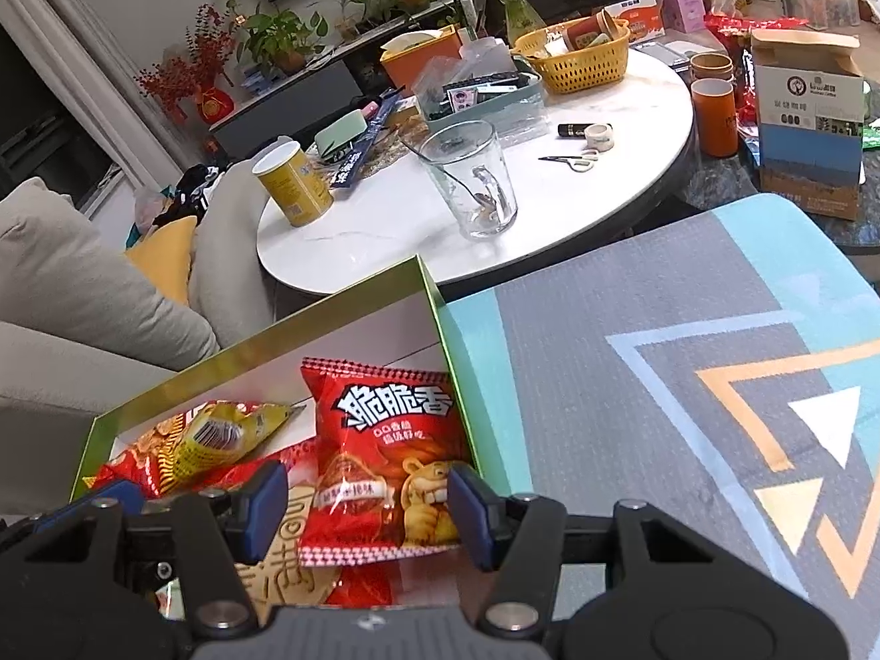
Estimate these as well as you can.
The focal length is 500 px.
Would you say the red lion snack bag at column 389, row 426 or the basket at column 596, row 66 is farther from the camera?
The basket

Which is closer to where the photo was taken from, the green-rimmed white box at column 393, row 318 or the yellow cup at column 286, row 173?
The green-rimmed white box

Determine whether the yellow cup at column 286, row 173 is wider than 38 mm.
Yes

